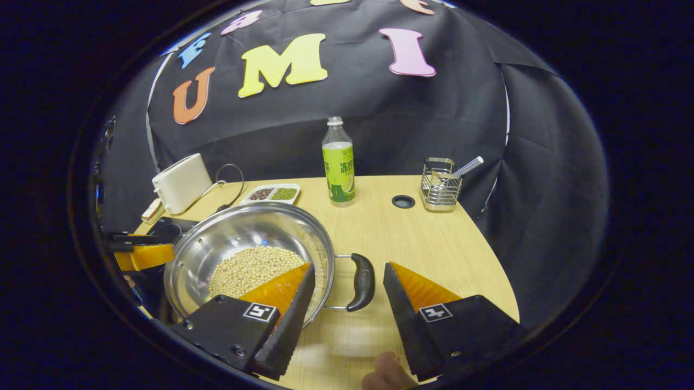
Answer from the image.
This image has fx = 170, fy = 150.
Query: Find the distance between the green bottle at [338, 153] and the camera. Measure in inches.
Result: 12.7 in
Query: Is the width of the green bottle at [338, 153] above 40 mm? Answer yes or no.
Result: Yes
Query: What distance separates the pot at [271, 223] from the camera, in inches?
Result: 10.8 in
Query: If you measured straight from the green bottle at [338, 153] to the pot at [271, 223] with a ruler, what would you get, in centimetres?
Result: 19.3 cm
